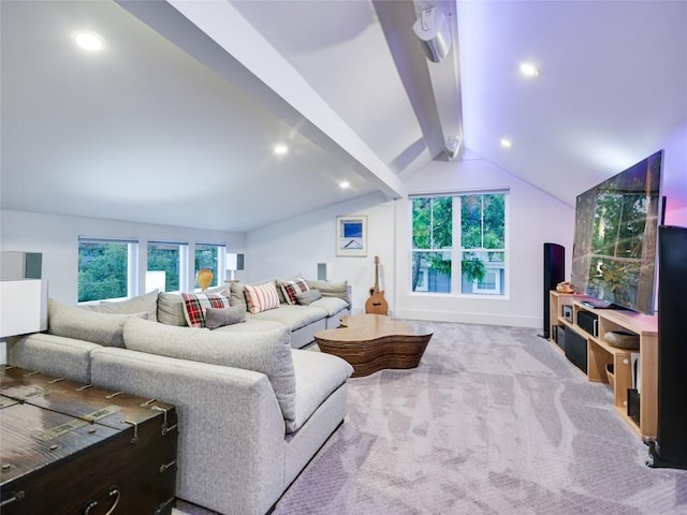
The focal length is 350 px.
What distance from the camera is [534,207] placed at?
5.36m

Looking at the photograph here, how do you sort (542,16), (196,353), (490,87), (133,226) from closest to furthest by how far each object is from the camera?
(196,353) < (542,16) < (490,87) < (133,226)

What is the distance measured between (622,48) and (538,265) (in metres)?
4.02

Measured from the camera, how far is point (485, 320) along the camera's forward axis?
564 cm

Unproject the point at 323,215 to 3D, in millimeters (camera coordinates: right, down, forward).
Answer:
(-372, -794, 6570)

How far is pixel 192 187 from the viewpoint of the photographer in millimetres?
3990

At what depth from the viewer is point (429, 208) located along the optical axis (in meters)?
6.12

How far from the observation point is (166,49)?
79.9 inches

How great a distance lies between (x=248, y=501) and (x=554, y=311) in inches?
169

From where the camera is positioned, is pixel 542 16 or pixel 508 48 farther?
pixel 508 48

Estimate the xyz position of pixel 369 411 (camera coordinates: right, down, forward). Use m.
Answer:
(0.19, 1.09, 2.49)

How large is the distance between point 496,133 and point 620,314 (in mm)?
2459

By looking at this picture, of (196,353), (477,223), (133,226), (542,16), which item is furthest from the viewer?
(477,223)

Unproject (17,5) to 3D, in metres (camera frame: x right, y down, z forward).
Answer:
(-1.45, -1.12, 1.56)

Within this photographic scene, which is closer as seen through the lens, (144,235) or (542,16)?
(542,16)

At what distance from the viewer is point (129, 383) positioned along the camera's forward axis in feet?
5.17

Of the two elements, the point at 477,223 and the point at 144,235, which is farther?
the point at 477,223

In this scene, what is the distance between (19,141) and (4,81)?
25.2 inches

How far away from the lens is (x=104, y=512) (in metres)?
1.18

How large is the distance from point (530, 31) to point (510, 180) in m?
3.64

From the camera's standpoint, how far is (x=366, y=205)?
248 inches

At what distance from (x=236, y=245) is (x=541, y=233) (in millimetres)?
5308

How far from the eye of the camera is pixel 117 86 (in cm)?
217
